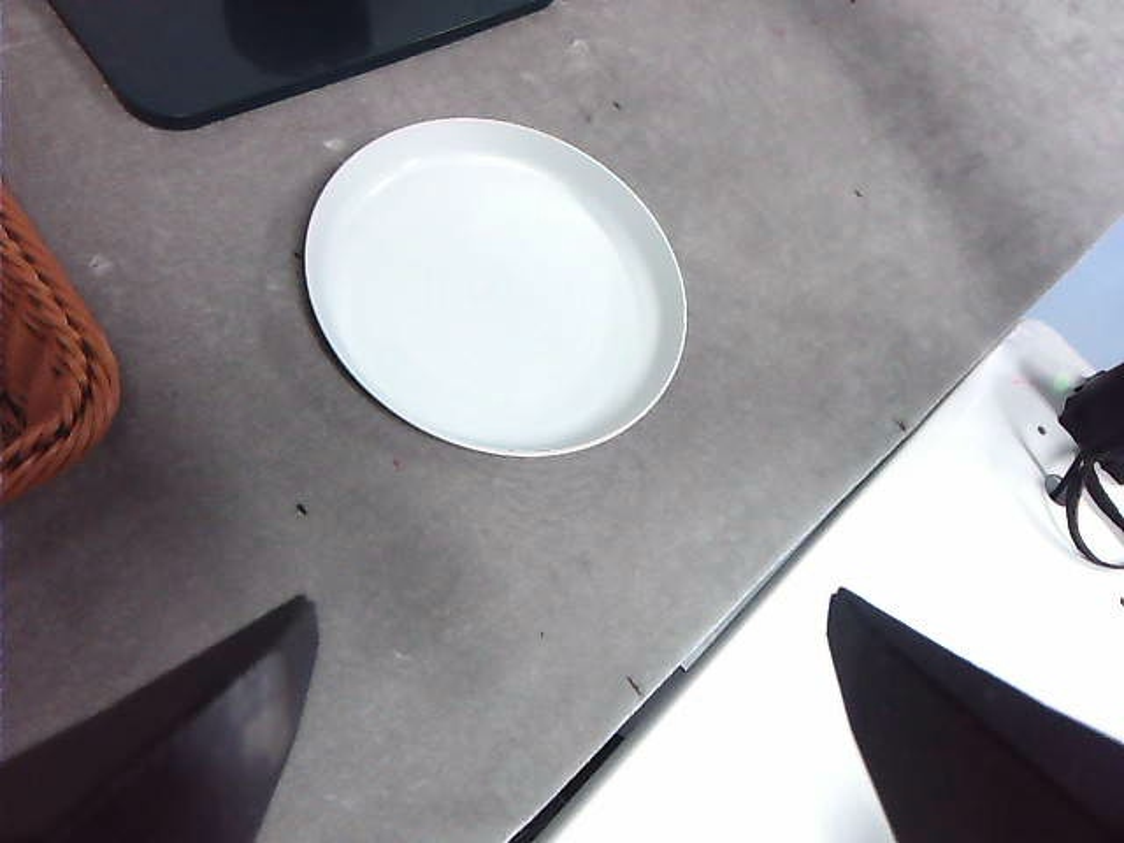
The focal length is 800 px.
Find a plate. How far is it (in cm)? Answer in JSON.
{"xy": [496, 283], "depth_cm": 39.3}
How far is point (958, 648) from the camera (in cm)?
40.3
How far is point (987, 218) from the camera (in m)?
0.55
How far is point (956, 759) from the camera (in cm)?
8.7
